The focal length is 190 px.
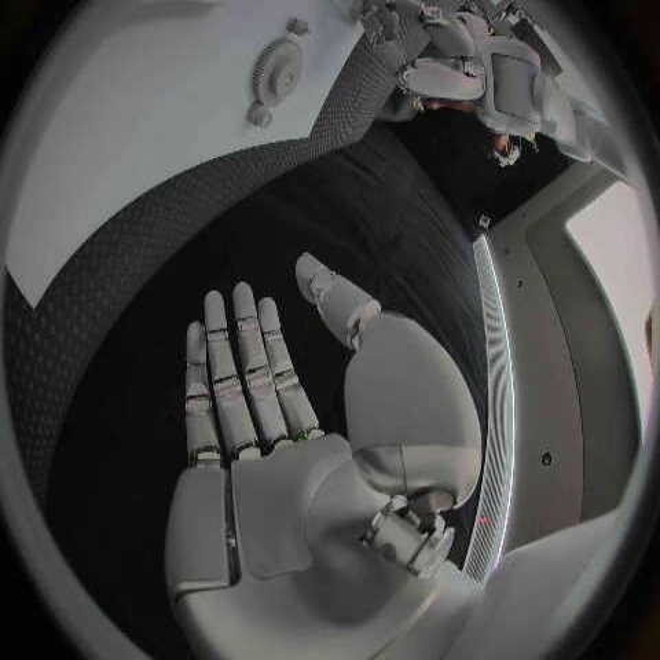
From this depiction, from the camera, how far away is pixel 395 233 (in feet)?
3.74

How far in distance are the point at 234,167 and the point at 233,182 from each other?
2.0 centimetres

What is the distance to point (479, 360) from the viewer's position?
4.407 feet

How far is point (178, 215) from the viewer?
0.15 meters

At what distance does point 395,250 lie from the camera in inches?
42.27

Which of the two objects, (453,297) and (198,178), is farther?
(453,297)

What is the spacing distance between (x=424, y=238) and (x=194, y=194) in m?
1.63

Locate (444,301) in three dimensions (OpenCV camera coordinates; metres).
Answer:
(0.928, -0.166, 1.244)

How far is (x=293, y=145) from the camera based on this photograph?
259mm

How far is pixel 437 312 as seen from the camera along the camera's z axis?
3.753 feet

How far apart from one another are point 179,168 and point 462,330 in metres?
1.75

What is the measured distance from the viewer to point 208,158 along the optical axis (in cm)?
13.2

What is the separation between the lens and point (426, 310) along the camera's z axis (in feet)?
3.53

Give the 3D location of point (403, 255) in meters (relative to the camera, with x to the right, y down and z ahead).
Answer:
(0.517, -0.386, 1.109)

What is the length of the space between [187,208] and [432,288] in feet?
4.59

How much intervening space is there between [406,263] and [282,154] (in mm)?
1042

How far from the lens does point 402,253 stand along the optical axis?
1106mm

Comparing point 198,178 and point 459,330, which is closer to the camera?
point 198,178

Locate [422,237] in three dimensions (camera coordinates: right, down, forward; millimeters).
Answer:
(824, -614, 1350)

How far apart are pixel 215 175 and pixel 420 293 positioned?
118.3 cm
